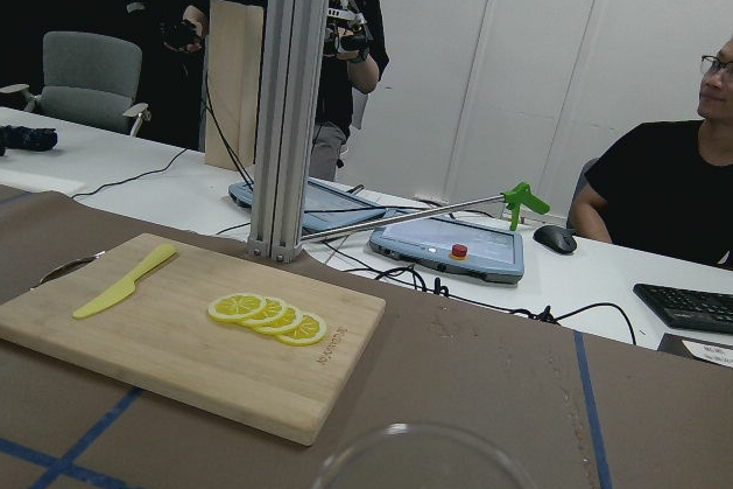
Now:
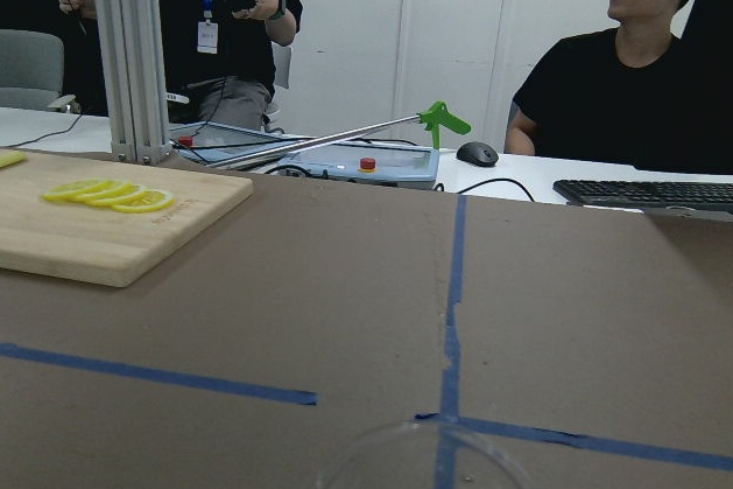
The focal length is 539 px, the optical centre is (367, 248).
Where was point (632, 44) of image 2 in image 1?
[716, 142]
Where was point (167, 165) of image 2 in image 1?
[299, 268]
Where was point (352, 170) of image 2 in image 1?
[444, 256]
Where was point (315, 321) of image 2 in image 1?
out of view
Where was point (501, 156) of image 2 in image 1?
[578, 242]
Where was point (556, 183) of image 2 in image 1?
[637, 287]
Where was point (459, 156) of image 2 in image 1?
[537, 238]
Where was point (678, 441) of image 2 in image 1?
out of view
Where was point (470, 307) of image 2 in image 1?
out of view
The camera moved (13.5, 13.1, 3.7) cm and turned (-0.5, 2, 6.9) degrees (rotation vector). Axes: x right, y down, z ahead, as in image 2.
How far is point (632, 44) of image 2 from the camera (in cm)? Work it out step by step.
Match in image 1: (716, 142)
Lens distortion: small
Corrected for the turn = (716, 142) rotated by (0.5, -2, -6.9) degrees = (676, 100)
Shift in y = 100 - 44 = 56 px
Pixels from centre = 100 - 248 = -148 px
Depth = (focal length × move down - pixels from centre × move ahead) / shift = (539 × 13.1 - (-148) × 3.7) / 56 = (7060.9 - (-547.6)) / 56 = 7608.5 / 56 = 135.9 cm
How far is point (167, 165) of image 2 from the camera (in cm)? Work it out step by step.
Match in image 1: (299, 268)
Lens distortion: small
Corrected for the turn = (299, 268) rotated by (0.5, -2, -6.9) degrees = (282, 273)
Shift in x = 282 - 167 = 115 px
Pixels from centre = 282 - 367 = -85 px
Depth = (focal length × move right - pixels from centre × move ahead) / shift = (539 × 13.5 - (-85) × 3.7) / 115 = (7276.5 - (-314.5)) / 115 = 7591 / 115 = 66.0 cm
